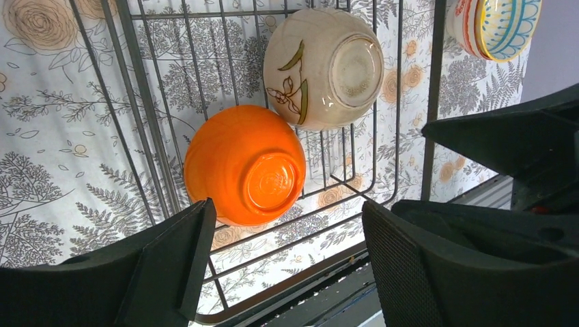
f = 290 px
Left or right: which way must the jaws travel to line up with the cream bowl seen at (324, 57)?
right
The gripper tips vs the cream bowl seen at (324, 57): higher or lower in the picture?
lower
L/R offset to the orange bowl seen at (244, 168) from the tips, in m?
left: 0.034 m
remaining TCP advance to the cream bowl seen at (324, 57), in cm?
approx. 13.2 cm
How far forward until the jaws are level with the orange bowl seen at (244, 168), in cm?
approx. 6.2 cm
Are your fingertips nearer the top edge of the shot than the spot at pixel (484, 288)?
yes
